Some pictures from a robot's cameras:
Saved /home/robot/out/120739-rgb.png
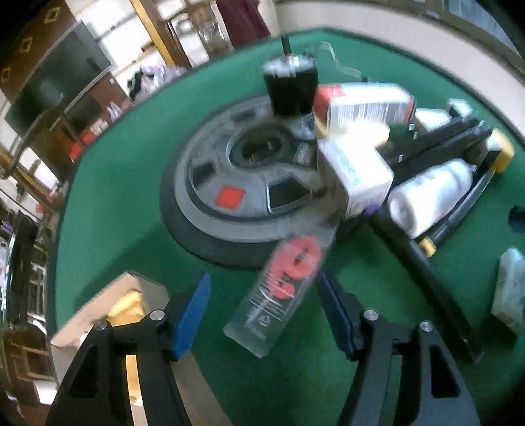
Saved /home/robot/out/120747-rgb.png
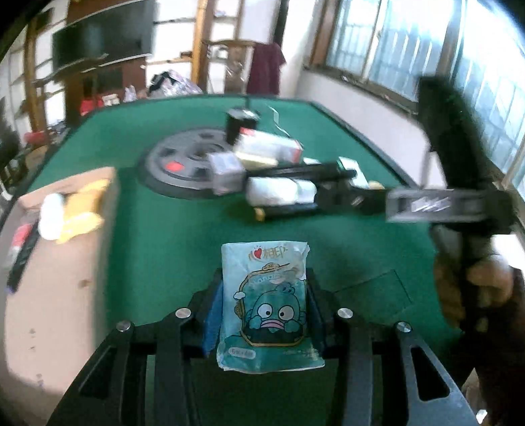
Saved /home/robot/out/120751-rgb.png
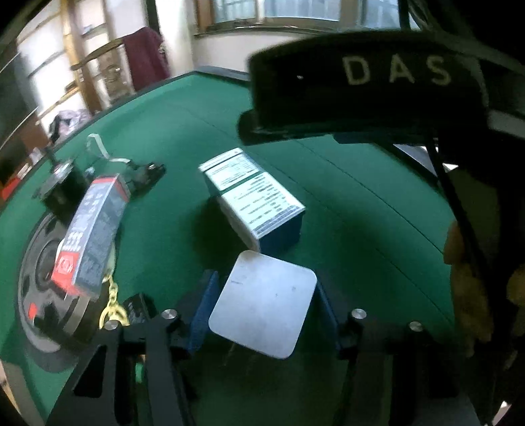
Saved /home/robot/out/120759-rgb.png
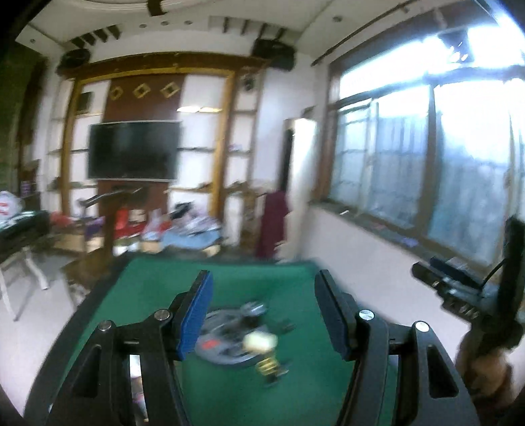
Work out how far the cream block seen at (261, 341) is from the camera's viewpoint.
about 41.0 cm
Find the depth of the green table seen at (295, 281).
about 75.2 cm
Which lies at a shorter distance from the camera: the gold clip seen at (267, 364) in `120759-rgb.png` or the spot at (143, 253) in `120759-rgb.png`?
the gold clip seen at (267, 364) in `120759-rgb.png`
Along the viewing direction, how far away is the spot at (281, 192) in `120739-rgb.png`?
about 15.7 cm
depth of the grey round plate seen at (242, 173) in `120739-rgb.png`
about 17.6 cm
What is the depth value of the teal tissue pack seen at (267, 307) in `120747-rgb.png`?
about 9.2 cm
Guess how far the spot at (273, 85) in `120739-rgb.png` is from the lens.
about 17.7 cm
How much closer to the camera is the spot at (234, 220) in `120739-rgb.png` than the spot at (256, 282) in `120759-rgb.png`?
55.8 cm
